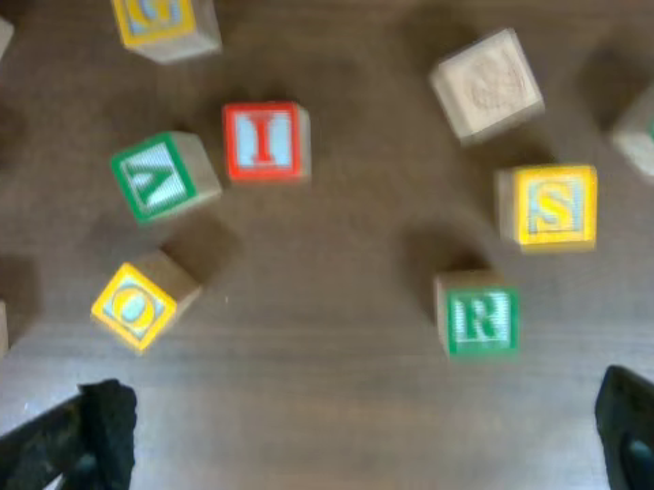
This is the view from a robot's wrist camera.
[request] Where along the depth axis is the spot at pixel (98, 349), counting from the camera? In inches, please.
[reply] The spot at pixel (98, 349) sits about 9.6in away.
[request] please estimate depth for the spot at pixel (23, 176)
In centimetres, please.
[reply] Close to 23.1cm.
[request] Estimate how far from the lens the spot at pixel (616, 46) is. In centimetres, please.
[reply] About 18.9cm from the camera.
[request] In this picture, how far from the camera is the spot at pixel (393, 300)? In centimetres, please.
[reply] 22.1cm from the camera.
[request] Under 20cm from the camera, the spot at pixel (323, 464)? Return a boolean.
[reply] false
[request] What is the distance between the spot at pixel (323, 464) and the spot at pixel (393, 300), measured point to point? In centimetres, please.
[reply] It's about 10.1cm.
